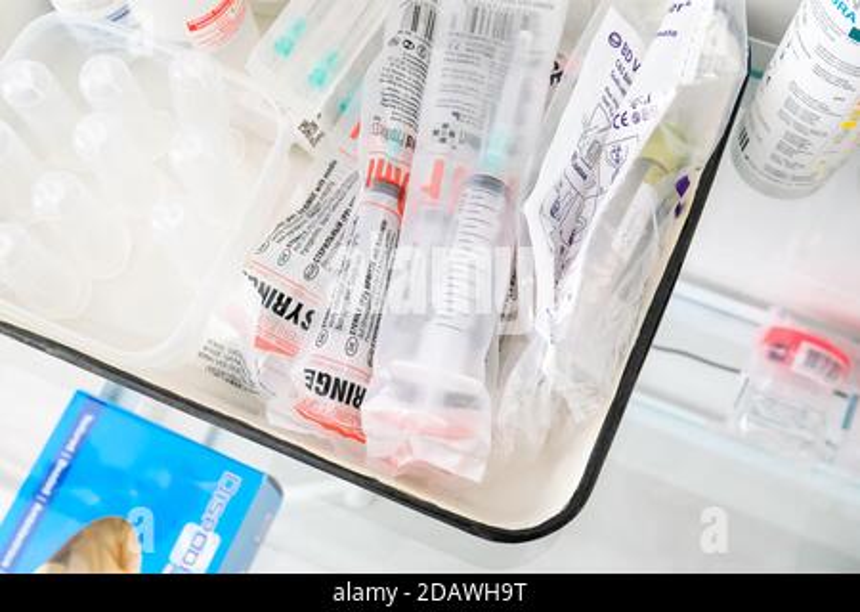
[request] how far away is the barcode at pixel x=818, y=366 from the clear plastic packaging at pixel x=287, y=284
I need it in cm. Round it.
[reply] The clear plastic packaging at pixel x=287, y=284 and the barcode at pixel x=818, y=366 sit about 27 centimeters from each other.
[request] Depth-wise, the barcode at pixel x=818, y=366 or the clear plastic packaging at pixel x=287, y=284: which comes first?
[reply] In this photo, of the barcode at pixel x=818, y=366 and the clear plastic packaging at pixel x=287, y=284, the one closer to the camera is the clear plastic packaging.
